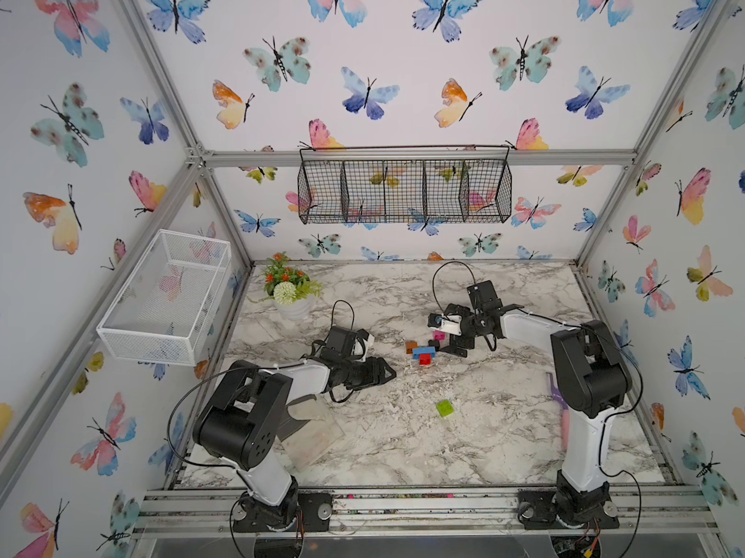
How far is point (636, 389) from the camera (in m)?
0.987
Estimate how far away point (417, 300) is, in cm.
113.5
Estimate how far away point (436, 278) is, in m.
1.194
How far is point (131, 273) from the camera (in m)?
0.662
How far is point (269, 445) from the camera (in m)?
0.503
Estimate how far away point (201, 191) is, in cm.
100.4
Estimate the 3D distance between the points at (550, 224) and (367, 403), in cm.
81.3
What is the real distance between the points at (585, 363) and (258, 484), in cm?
55.3
